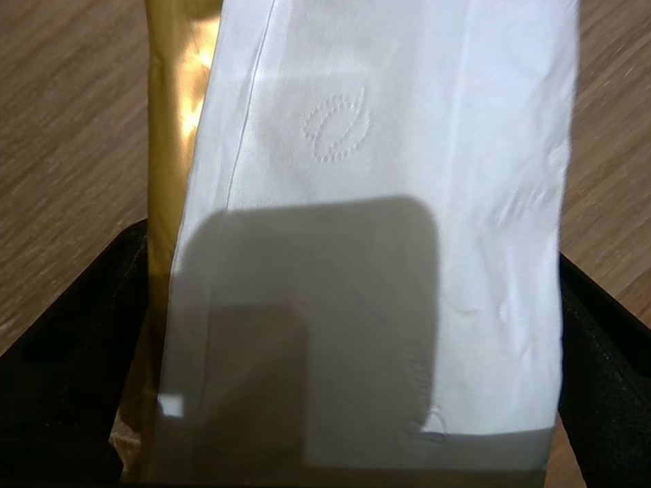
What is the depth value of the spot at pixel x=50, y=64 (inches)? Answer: around 6.1 inches
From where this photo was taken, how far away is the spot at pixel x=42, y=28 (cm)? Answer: around 15.5 centimetres
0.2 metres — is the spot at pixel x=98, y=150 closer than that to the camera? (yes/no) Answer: yes
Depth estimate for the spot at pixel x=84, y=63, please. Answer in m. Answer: around 0.156 metres
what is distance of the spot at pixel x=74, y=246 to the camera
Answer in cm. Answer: around 15.7 centimetres
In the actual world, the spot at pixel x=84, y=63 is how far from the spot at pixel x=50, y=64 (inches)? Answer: around 0.5 inches
